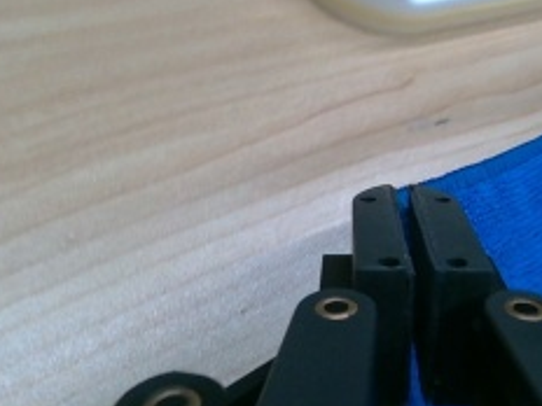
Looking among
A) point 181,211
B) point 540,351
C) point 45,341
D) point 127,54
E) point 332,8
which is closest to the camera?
point 540,351

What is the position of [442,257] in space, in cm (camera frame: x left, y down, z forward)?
(-2.7, 0.9, 7.7)

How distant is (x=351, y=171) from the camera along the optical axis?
5.91 inches

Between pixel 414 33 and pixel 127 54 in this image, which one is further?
pixel 414 33

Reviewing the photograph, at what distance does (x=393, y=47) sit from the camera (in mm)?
189

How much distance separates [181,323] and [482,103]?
130 mm

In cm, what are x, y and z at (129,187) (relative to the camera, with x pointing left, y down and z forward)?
(3.5, -0.4, 13.8)

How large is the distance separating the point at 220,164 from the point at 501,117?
103 millimetres

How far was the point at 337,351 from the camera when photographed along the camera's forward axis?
0.201ft

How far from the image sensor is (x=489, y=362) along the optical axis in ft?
0.216

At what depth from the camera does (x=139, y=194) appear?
0.137m

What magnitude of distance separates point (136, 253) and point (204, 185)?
2.6 cm

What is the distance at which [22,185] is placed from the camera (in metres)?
0.134

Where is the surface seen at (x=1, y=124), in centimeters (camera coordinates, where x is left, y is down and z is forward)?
(6.9, -2.1, 14.5)

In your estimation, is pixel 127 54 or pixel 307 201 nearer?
pixel 307 201

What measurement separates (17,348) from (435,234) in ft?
0.285

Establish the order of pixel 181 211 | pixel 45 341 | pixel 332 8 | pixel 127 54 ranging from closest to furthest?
pixel 45 341 < pixel 181 211 < pixel 127 54 < pixel 332 8

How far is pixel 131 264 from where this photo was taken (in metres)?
0.125

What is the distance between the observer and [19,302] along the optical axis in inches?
4.61

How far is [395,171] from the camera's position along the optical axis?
0.152 meters

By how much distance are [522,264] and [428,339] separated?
0.217 ft

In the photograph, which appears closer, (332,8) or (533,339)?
(533,339)

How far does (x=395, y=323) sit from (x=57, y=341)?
74mm
